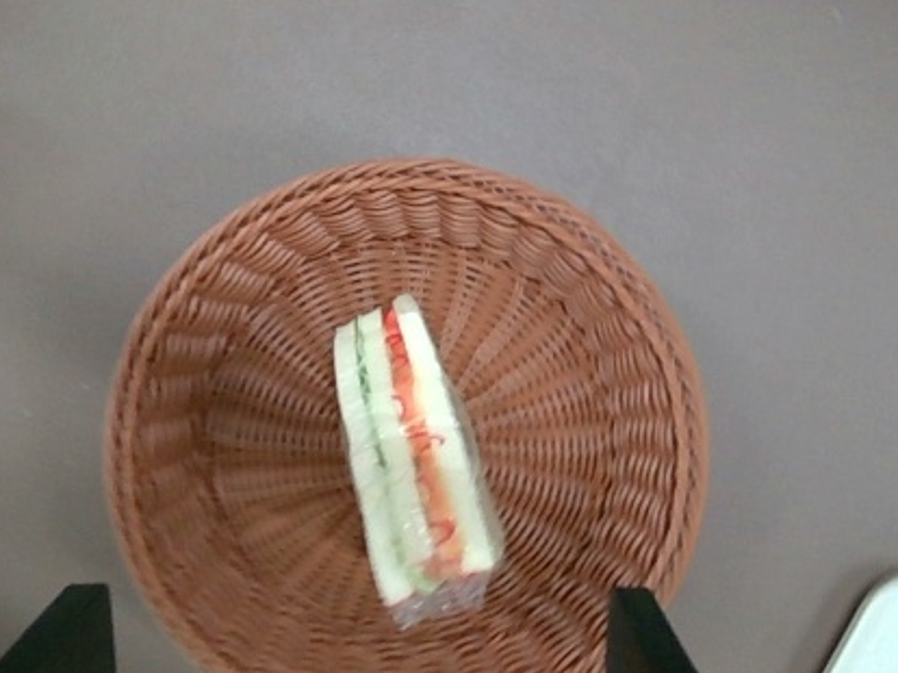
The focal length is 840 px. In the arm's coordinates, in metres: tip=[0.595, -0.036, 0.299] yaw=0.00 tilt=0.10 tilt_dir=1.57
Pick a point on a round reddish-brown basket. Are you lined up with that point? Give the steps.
Round reddish-brown basket: at (209, 450)
Where the gripper would land: (399, 417)
Gap right in the image ~ -0.105 m
Gap up in the image ~ -0.029 m
Image right, in the arm's axes = (cos(yaw), sin(yaw)) = (cos(0.00), sin(0.00)) = (1.000, 0.000)
Image up, in the arm's axes = (-sin(yaw), cos(yaw)) = (0.000, 1.000)
Move = gap right * image right + gap up * image up = -0.105 * (1.000, 0.000) + (-0.029) * (0.000, 1.000) = (-0.105, -0.029) m
Target = tip + move = (0.595, -0.036) + (-0.105, -0.029) = (0.490, -0.065) m
Distance to move = sqrt((-0.105)**2 + (-0.029)**2) = 0.109 m
Lined up (within 0.02 m)? 0.109 >= 0.02, so no
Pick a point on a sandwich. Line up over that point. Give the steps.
Sandwich: at (413, 461)
Where the gripper would land: (399, 417)
Gap right in the image ~ 0.006 m
Gap up in the image ~ -0.016 m
Image right, in the arm's axes = (cos(yaw), sin(yaw)) = (cos(0.00), sin(0.00)) = (1.000, 0.000)
Image up, in the arm's axes = (-sin(yaw), cos(yaw)) = (0.000, 1.000)
Move = gap right * image right + gap up * image up = 0.006 * (1.000, 0.000) + (-0.016) * (0.000, 1.000) = (0.006, -0.016) m
Target = tip + move = (0.595, -0.036) + (0.006, -0.016) = (0.601, -0.052) m
Distance to move = sqrt(0.006**2 + (-0.016)**2) = 0.017 m
Lined up already (within 0.02 m)? 0.017 < 0.02, so yes
